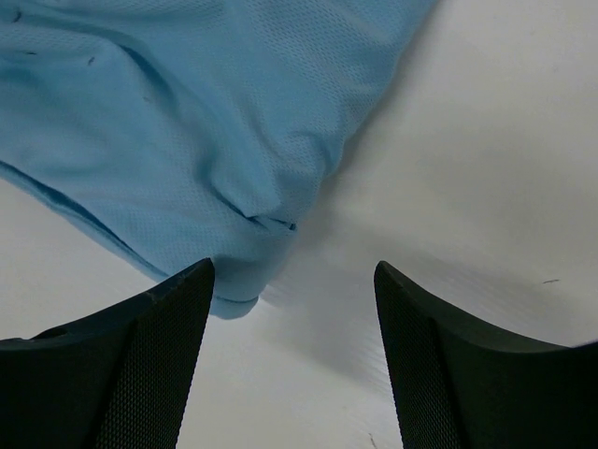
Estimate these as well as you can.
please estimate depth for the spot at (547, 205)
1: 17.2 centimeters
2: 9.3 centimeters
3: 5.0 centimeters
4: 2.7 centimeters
1
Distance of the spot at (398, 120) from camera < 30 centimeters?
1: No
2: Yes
2
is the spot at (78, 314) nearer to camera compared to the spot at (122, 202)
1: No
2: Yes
1
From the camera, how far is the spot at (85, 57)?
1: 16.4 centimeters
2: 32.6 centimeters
1
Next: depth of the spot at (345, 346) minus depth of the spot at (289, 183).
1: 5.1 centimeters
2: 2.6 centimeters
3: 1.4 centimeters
1
